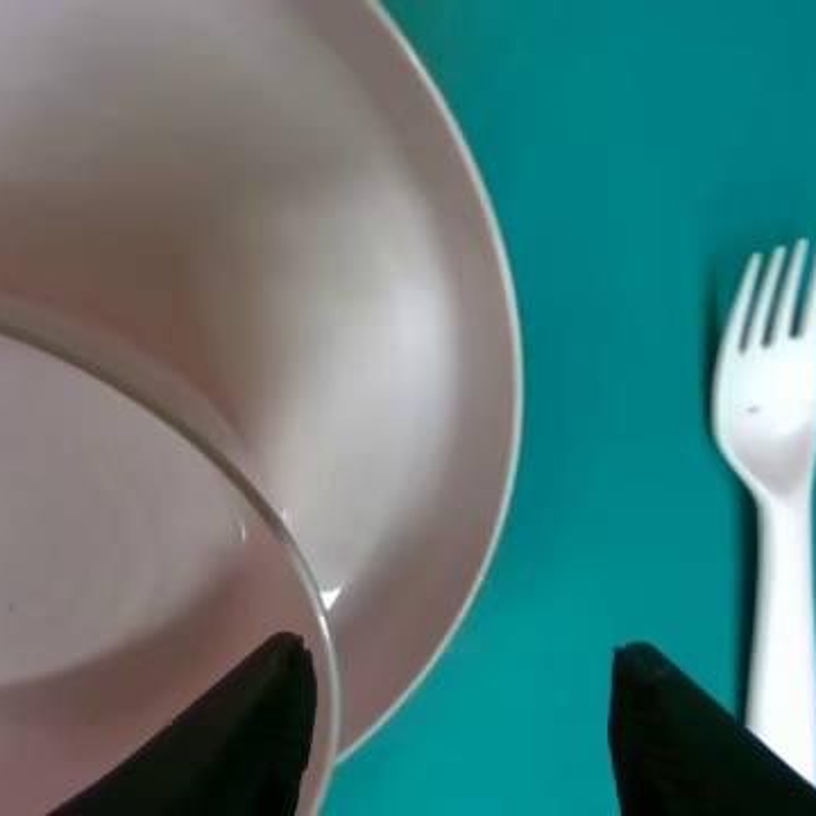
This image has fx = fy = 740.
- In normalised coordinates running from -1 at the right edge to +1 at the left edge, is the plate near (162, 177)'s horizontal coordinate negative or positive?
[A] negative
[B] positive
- B
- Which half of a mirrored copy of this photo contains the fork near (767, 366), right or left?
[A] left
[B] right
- A
